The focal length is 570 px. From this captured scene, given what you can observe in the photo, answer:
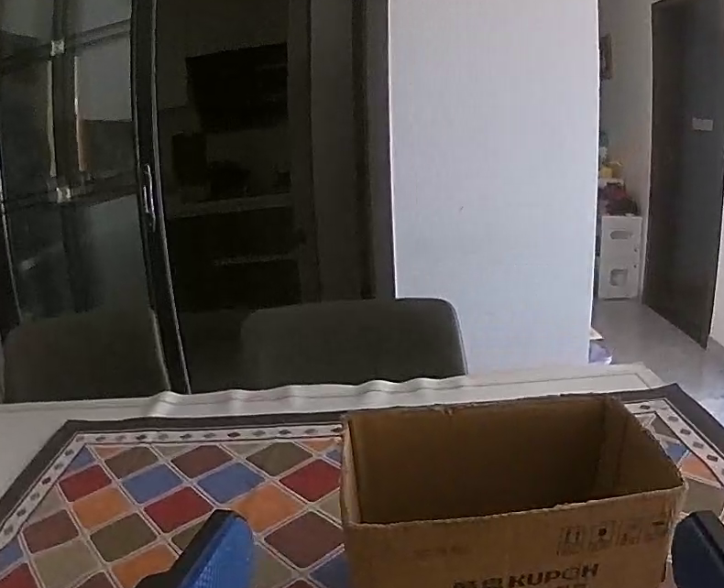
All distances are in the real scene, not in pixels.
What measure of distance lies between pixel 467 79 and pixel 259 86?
7.670 ft

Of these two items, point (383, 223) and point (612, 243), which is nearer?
point (383, 223)

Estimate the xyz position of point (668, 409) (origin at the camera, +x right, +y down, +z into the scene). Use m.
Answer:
(0.429, 0.158, 0.696)

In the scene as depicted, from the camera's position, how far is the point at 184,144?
11.841 ft

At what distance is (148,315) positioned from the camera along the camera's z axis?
1.018 meters

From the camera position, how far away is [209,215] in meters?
3.518

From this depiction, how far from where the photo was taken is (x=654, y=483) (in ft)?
1.186

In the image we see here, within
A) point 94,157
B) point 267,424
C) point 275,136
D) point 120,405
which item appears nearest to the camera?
point 267,424

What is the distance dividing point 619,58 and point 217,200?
9.800 feet

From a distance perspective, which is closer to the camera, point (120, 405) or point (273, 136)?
point (120, 405)

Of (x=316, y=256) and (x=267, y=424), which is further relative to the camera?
(x=316, y=256)

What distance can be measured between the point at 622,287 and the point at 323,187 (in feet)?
8.832

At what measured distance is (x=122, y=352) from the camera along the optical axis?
0.997m

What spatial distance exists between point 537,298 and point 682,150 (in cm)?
228.7

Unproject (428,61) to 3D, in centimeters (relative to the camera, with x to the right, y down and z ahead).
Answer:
(15.9, -63.9, 144.9)

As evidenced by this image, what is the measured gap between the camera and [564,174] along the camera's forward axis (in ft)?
4.987

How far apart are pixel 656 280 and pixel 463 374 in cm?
314.5

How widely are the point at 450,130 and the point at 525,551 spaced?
133.5 cm

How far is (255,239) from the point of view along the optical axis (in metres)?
3.543

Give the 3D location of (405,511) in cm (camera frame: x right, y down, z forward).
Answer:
(3.5, 19.4, 47.8)

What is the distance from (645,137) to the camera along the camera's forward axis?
3.305m

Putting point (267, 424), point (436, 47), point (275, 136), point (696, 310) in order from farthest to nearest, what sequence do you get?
point (275, 136) → point (696, 310) → point (436, 47) → point (267, 424)

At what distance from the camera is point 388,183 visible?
60.51 inches
